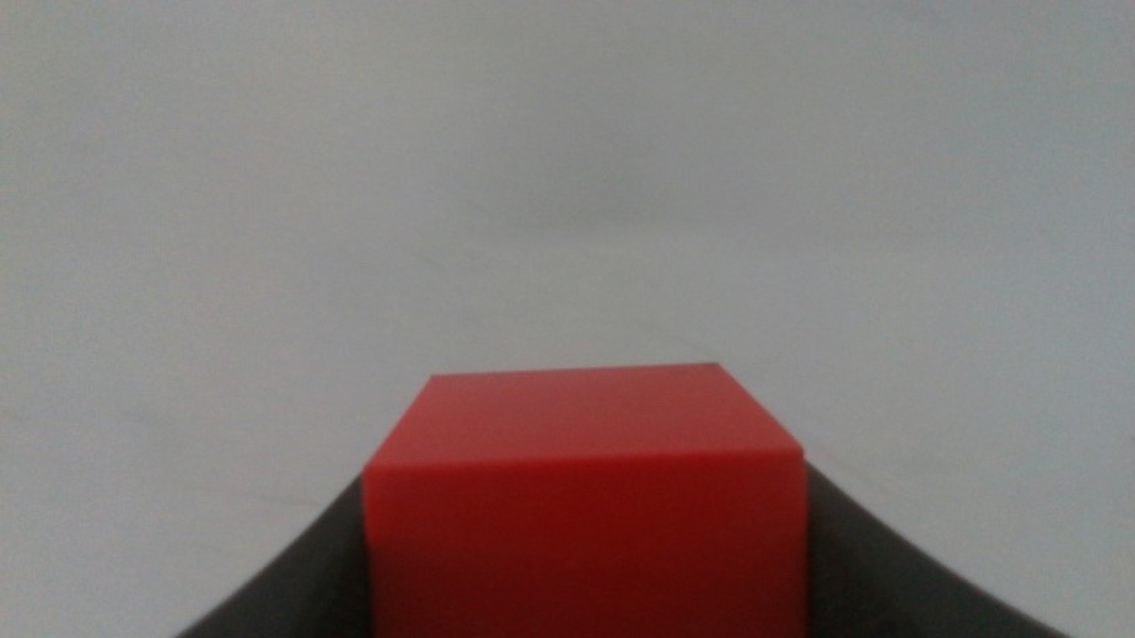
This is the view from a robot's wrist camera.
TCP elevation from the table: 10.8 cm
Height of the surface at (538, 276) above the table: 0.0 cm
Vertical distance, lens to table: 22.6 cm
